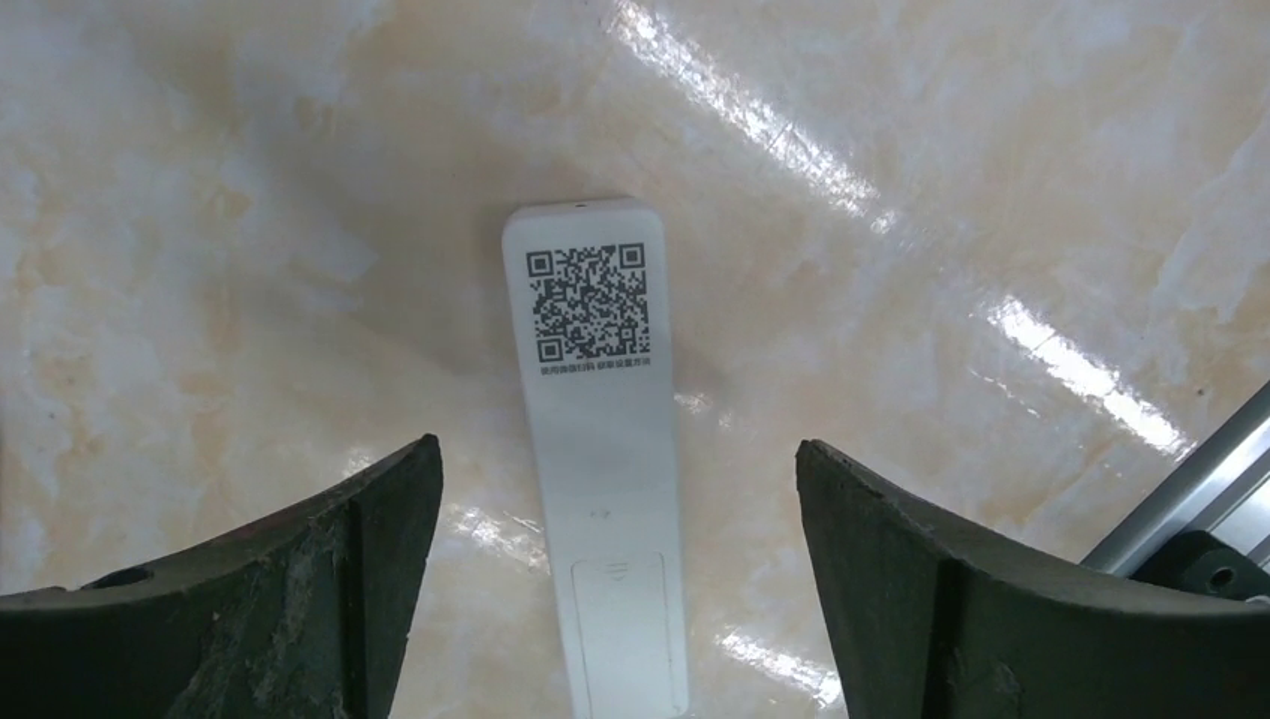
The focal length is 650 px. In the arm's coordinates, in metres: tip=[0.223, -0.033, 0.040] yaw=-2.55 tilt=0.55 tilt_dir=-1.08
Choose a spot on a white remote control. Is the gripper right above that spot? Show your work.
White remote control: at (584, 247)
Where the gripper would land: (616, 433)
Error right in the picture: about -0.008 m
Error up in the picture: about 0.046 m
Picture right, in the arm's axes = (cos(yaw), sin(yaw)) = (cos(-2.55), sin(-2.55)) = (-0.830, -0.558)
Picture up, in the arm's axes = (-sin(yaw), cos(yaw)) = (0.558, -0.830)
Move = error right * picture right + error up * picture up = -0.008 * (-0.830, -0.558) + 0.046 * (0.558, -0.830) = (0.032, -0.034) m
New position = tip + move = (0.223, -0.033) + (0.032, -0.034) = (0.255, -0.067) m
Length of the move = sqrt(0.032^2 + (-0.034)^2) = 0.047 m
Lined up (within 0.02 m)? 0.047 >= 0.02, so no
